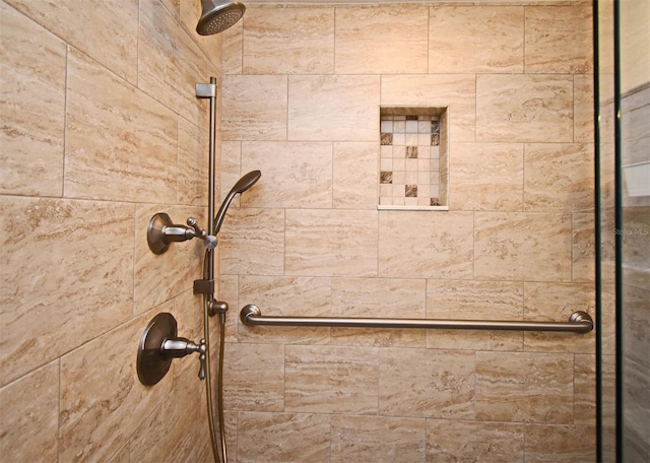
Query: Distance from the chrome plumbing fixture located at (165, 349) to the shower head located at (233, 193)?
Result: 0.46 m
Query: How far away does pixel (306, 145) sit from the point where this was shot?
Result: 1.28 m
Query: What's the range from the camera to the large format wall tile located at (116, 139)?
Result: 0.79 m
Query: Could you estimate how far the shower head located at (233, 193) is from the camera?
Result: 1.16 m
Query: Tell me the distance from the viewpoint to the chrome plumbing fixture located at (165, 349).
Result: 0.92 m
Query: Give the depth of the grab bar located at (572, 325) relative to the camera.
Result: 1.20 m
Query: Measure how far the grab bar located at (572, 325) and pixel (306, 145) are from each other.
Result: 0.96 m
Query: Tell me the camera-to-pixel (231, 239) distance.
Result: 1.29 m
